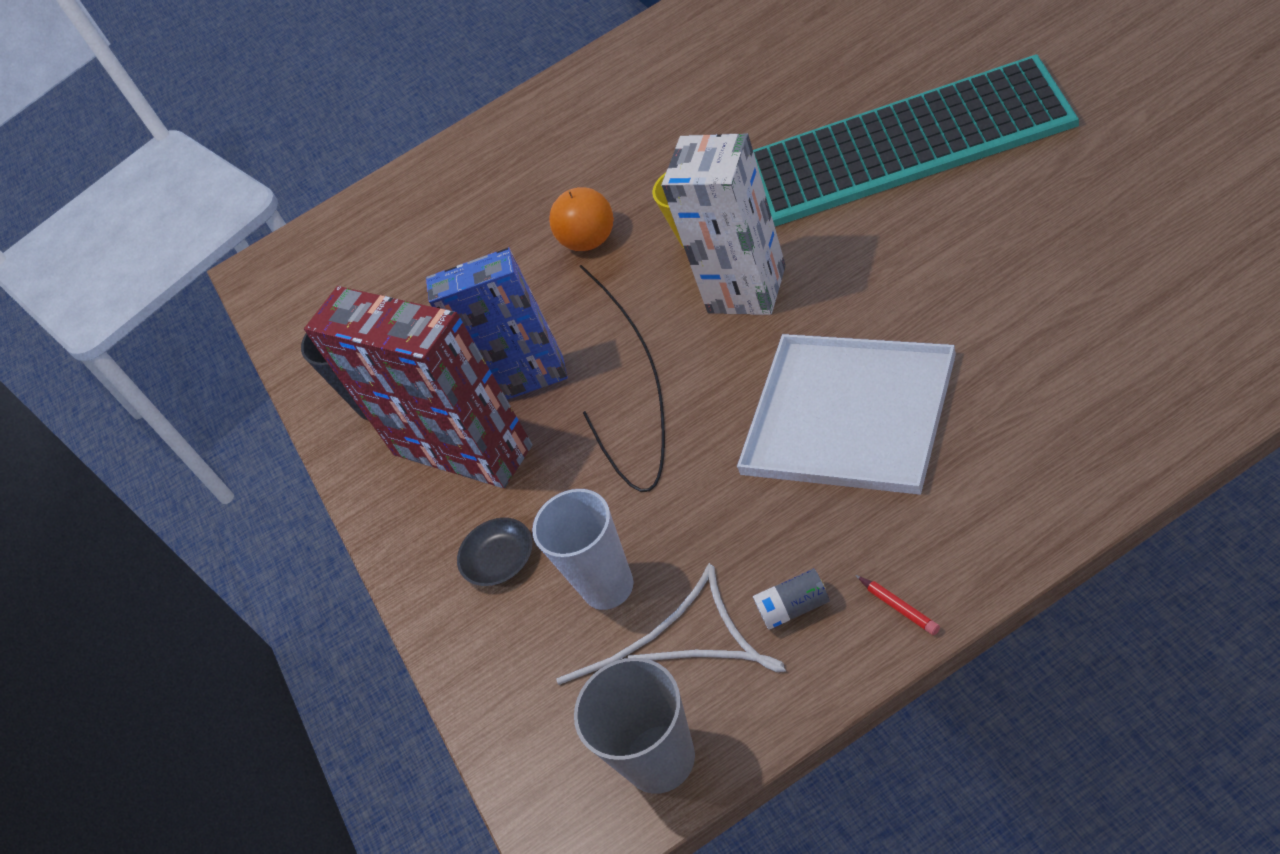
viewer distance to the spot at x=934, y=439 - 127 cm.
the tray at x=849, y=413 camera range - 131 cm.
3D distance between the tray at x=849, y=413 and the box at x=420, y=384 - 42 cm.
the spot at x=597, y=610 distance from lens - 126 cm.
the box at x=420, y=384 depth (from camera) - 127 cm.
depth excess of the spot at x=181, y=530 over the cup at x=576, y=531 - 128 cm.
